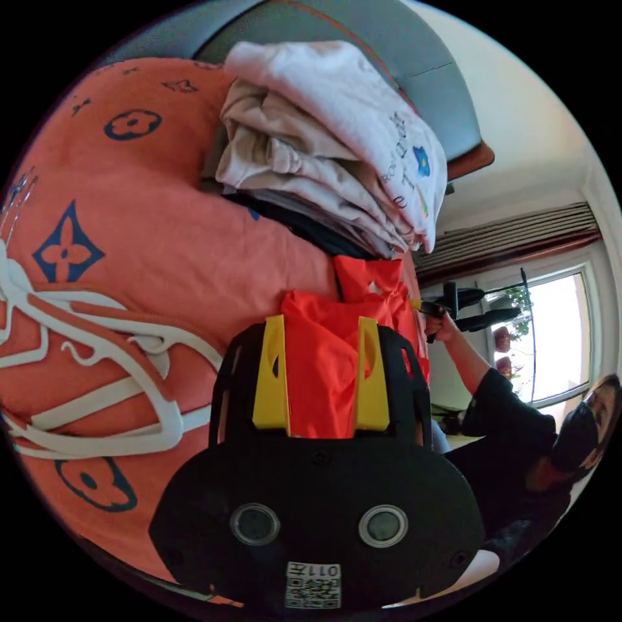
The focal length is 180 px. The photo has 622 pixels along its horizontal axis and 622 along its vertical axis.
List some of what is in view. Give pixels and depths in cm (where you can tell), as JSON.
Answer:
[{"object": "fluorescent orange short-sleeve shirt", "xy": [324, 363], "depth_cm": 16.1}, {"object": "grey headboard", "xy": [414, 65]}, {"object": "window", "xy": [556, 337]}]

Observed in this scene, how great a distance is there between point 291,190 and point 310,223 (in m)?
0.076

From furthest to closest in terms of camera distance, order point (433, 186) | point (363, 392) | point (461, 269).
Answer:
point (461, 269)
point (433, 186)
point (363, 392)

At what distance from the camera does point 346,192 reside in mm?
148

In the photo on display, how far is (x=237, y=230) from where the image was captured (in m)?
0.146

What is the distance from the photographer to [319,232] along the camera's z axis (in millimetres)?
225

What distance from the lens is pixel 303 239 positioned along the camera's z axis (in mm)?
219

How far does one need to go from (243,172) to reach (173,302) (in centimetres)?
10.7

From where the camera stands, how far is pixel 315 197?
0.493ft

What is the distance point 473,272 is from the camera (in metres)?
1.143

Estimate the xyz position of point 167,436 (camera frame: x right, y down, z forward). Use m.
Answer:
(-0.088, 0.073, 0.074)

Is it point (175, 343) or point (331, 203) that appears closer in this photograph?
point (175, 343)

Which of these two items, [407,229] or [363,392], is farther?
[407,229]

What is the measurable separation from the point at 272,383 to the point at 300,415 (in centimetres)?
9.4

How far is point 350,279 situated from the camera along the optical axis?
251 millimetres

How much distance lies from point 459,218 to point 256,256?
1.791 metres

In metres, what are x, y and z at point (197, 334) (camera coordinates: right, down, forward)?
(-0.079, 0.012, 0.110)

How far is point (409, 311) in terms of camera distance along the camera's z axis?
0.452 meters
